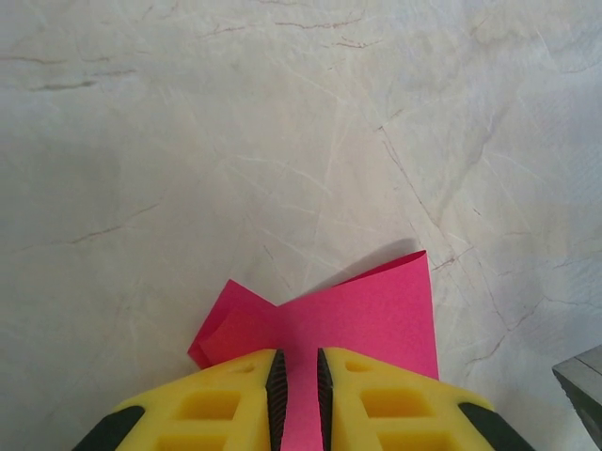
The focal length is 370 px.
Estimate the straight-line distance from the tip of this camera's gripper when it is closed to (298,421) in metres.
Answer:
0.02

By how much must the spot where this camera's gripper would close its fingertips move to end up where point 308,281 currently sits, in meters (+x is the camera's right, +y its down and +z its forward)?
(0.003, -0.020, 0.007)

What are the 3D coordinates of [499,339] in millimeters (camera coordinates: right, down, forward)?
(88, 49, 159)

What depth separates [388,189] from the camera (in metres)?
0.12

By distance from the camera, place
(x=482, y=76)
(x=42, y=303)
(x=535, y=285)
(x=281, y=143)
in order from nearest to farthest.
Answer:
(x=42, y=303), (x=281, y=143), (x=482, y=76), (x=535, y=285)

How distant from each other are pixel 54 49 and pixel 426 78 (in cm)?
10.5

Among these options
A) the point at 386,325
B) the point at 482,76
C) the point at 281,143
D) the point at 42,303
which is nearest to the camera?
the point at 42,303

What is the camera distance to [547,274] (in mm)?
182

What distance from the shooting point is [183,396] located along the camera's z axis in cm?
6.9

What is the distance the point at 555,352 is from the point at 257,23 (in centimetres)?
21.4

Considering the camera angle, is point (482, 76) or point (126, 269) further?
point (482, 76)

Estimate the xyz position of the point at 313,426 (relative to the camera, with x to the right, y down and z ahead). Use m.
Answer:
(0.005, 0.056, 0.103)

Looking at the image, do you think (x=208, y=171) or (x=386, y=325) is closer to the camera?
(x=208, y=171)

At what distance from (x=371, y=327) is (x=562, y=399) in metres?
0.17

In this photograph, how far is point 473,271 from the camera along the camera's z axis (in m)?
0.14

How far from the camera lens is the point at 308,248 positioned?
0.325ft

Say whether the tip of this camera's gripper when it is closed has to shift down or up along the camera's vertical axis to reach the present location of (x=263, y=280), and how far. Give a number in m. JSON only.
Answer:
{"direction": "up", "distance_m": 0.022}

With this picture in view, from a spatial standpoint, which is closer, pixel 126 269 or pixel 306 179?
pixel 126 269

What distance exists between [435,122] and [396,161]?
0.94 inches

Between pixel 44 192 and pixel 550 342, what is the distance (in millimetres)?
226

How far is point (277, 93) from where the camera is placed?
9.1 cm

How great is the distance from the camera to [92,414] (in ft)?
0.23

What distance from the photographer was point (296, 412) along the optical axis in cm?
9.9

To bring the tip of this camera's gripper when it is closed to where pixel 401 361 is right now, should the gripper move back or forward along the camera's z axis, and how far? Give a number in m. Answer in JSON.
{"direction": "forward", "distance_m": 0.028}

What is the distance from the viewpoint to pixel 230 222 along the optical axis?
8.6 cm

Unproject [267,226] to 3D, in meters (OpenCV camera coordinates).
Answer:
(-0.007, 0.000, 0.091)

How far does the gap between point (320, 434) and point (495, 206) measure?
0.364ft
